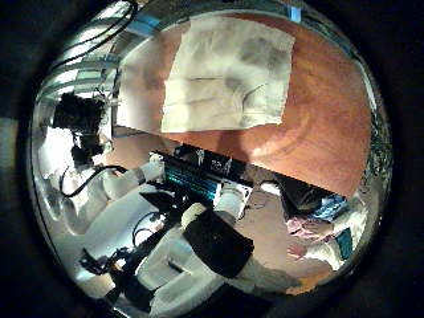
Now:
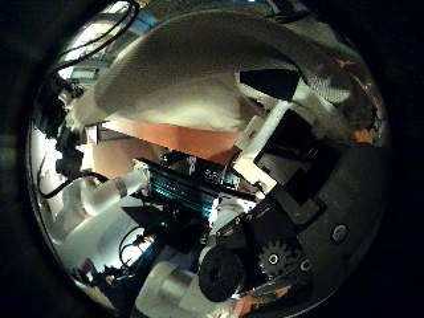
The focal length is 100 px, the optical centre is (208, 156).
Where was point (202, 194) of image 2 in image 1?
[208, 180]
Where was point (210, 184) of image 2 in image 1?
[214, 172]
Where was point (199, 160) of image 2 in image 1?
[207, 153]
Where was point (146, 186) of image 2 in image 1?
[161, 174]
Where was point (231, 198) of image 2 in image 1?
[231, 183]
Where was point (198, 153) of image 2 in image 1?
[204, 145]
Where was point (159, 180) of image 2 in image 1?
[173, 170]
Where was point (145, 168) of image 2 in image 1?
[160, 160]
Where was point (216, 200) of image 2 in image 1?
[219, 185]
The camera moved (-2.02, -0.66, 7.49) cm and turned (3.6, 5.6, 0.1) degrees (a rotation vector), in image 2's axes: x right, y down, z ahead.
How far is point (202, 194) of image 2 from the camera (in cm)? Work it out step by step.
Same point in image 1: (208, 180)
Lens distortion: small
With the camera's turn undone = (208, 180) rotated by (-3.6, -5.6, -0.1) degrees = (198, 187)
Disparity in y = 187 - 194 = -7 px, too small to triangulate
Depth ≈ 36.0 cm
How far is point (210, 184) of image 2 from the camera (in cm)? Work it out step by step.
Same point in image 1: (214, 172)
Lens distortion: small
With the camera's turn undone = (214, 172) rotated by (-3.6, -5.6, -0.1) degrees = (204, 178)
Disparity in x = 204 - 210 = -6 px, too small to triangulate
Depth ≈ 36.2 cm
